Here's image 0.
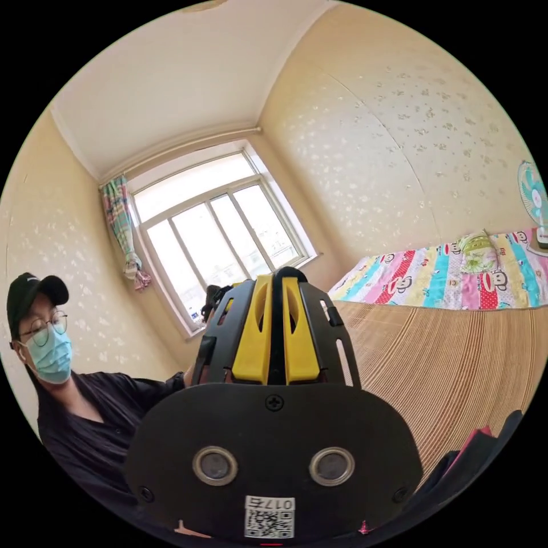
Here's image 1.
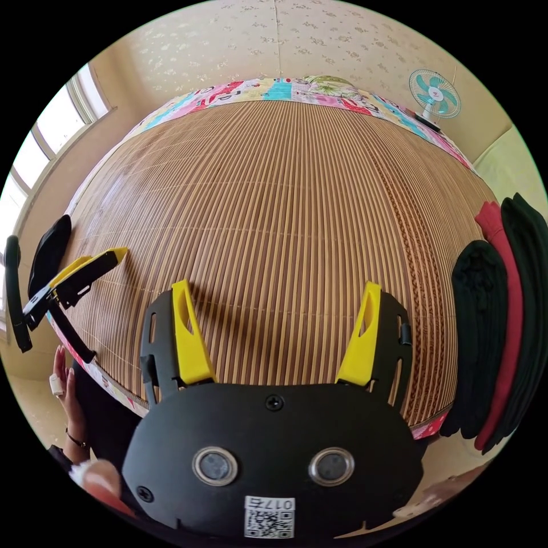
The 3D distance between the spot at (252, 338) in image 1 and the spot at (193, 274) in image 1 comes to seven centimetres.
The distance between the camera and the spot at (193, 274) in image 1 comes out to thirteen centimetres.
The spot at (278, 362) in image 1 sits eleven centimetres from the camera.
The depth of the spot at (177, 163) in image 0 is one hundred seventeen centimetres.
